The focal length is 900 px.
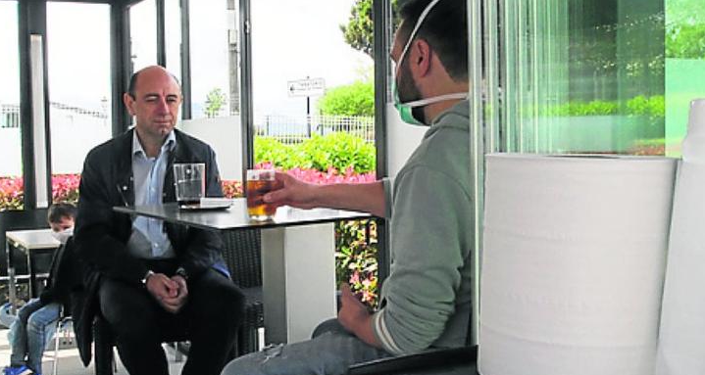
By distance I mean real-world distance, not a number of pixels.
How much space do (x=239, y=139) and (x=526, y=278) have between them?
4016 mm

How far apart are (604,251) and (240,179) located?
161 inches

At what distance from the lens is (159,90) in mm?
3428

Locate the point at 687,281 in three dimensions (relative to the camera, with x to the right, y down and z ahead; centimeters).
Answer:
(32, 9, 87)

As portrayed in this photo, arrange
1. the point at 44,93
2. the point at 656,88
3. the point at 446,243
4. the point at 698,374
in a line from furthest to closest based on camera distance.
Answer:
the point at 44,93 > the point at 446,243 > the point at 656,88 > the point at 698,374

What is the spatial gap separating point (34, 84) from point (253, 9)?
8.48 feet

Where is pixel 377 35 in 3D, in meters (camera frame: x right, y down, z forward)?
(0.09, -0.57, 3.40)

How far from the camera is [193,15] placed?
5.50 meters

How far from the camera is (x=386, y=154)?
341 cm

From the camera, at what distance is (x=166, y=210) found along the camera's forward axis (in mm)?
2758

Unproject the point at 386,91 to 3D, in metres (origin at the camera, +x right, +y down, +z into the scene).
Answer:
(0.13, -0.36, 3.39)

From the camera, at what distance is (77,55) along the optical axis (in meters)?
6.65

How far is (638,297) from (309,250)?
1851 millimetres

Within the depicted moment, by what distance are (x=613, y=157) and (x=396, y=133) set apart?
96.0 inches

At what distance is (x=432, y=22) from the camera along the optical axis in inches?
70.4

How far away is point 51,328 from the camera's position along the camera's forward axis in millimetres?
4432

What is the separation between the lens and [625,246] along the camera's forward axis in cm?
89

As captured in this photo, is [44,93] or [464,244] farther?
[44,93]

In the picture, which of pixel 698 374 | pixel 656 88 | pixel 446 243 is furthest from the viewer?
pixel 446 243

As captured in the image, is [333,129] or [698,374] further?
[333,129]

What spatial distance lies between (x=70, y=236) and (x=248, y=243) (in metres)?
1.27

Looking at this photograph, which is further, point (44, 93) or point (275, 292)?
point (44, 93)

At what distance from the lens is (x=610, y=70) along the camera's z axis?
121 cm
